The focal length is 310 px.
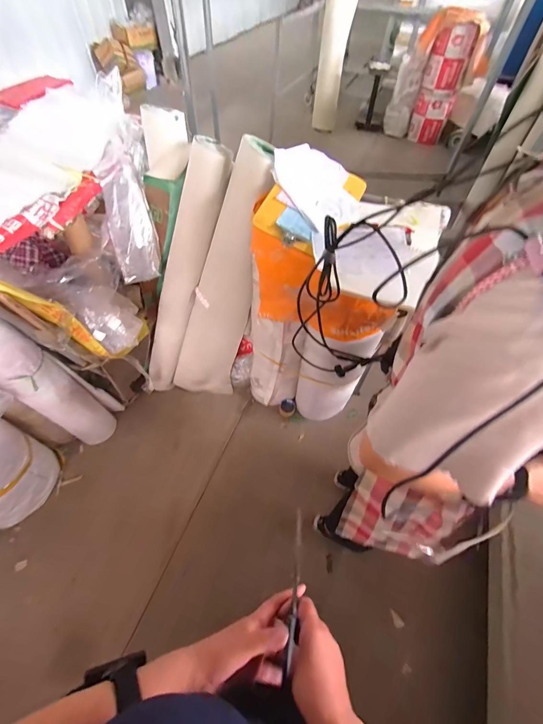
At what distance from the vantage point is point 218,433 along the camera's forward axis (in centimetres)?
159.4

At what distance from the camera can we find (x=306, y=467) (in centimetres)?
146.3

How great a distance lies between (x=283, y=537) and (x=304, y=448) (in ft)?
1.27

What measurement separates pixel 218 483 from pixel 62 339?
0.85 meters

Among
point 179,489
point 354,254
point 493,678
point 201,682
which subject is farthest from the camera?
point 179,489

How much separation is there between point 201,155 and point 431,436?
3.345 feet

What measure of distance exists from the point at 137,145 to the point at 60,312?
63.6 centimetres

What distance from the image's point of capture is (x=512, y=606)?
1029 mm

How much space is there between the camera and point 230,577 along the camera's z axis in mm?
1253

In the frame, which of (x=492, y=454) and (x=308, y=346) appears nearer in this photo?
(x=492, y=454)

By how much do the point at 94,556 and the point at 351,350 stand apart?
144.6 cm

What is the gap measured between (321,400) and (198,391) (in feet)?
2.18

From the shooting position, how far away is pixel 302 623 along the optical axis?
41.5cm

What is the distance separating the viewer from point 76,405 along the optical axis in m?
1.26

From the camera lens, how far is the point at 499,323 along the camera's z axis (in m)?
0.28

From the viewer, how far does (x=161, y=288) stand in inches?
51.30

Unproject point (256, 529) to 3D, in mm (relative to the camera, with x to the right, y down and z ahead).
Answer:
(-64, 710, 1326)

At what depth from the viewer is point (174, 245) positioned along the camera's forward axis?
1166mm

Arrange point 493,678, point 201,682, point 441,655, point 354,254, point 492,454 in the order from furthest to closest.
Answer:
1. point 441,655
2. point 493,678
3. point 354,254
4. point 201,682
5. point 492,454

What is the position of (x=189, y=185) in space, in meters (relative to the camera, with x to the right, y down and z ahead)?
(-0.269, -0.581, 1.028)

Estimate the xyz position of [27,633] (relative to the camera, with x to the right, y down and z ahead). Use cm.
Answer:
(-97.5, 108.2, 124.6)

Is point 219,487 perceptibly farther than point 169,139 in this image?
Yes
